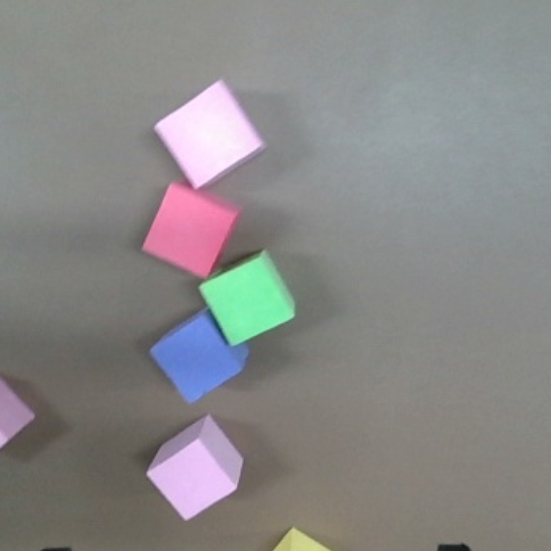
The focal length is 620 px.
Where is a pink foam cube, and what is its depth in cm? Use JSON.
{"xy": [196, 468], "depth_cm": 55.7}
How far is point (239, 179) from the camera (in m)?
0.556
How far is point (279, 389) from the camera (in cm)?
60.4
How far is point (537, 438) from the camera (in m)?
0.611
